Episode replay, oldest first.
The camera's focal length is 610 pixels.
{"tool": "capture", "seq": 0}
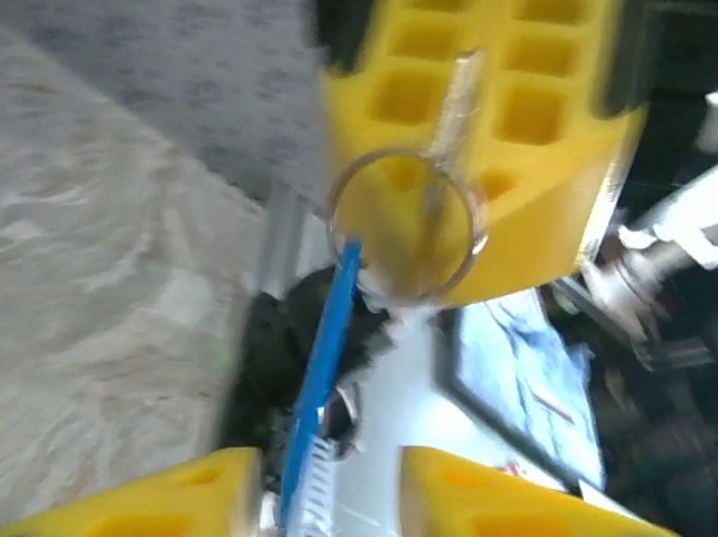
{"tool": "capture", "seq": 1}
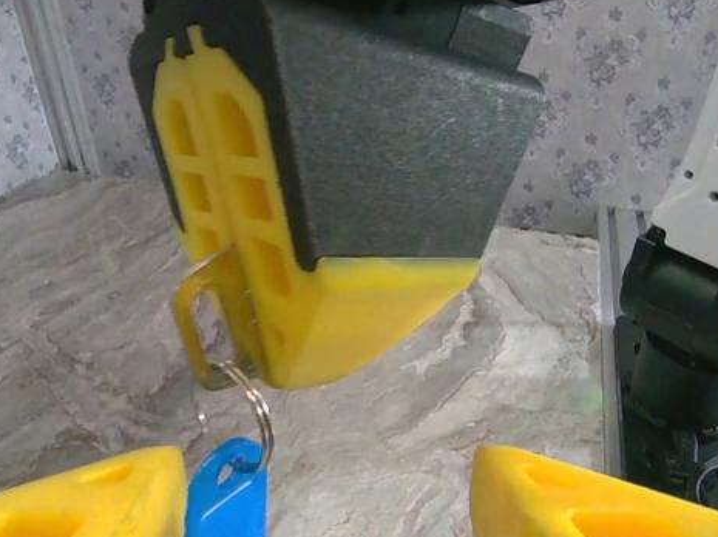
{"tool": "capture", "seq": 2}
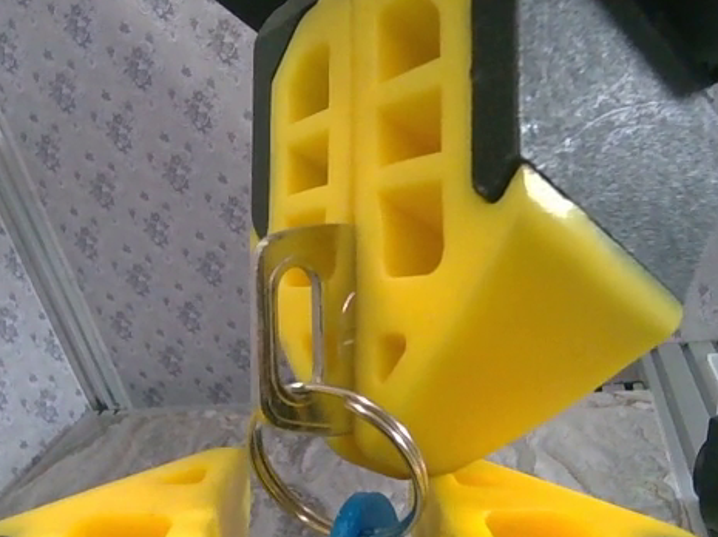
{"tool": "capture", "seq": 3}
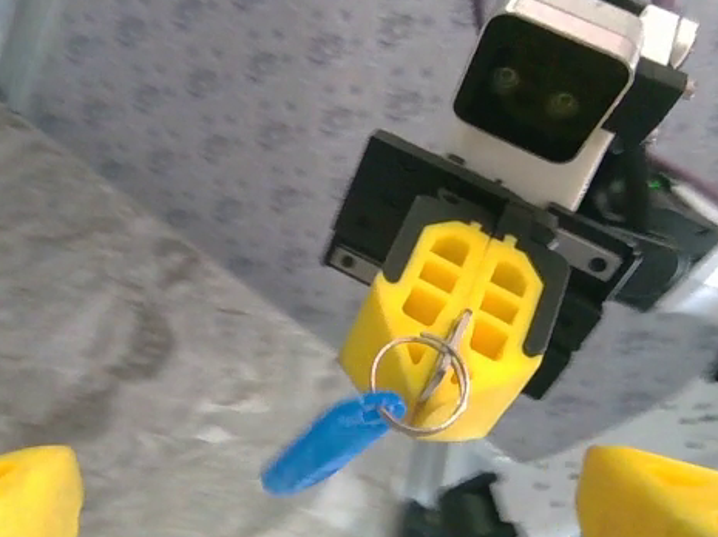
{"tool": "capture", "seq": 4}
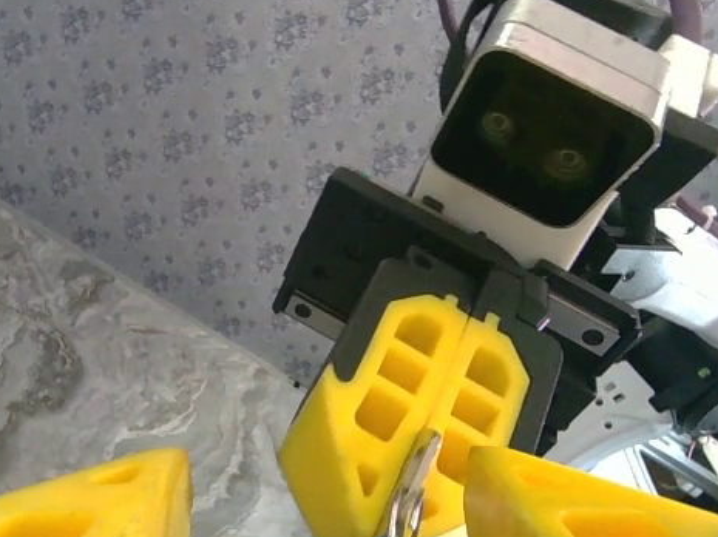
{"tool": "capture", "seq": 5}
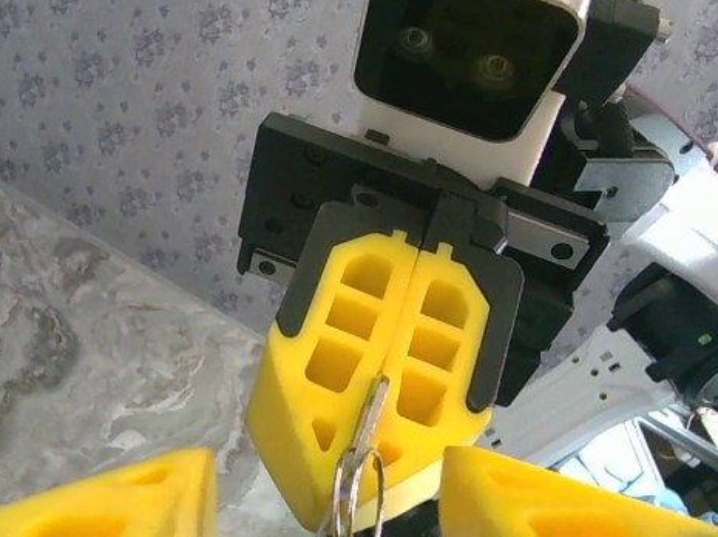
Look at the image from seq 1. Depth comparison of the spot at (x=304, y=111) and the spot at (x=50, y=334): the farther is the spot at (x=50, y=334).
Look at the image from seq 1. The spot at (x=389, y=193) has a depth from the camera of 90 mm.
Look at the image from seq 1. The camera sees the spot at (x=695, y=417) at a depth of 405 mm.
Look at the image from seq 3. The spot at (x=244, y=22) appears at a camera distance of 726 mm.
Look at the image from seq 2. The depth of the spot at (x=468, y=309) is 62 mm.
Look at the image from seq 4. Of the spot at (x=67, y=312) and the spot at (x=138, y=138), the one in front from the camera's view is the spot at (x=67, y=312).
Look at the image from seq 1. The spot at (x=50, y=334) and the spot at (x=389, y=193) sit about 521 mm from each other.
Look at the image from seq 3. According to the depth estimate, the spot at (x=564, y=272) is 187 mm from the camera.
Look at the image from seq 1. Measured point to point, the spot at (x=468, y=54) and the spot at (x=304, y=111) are 40 mm apart.
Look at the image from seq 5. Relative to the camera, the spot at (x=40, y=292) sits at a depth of 619 mm.
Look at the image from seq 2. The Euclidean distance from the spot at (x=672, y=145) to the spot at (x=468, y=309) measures 37 mm.
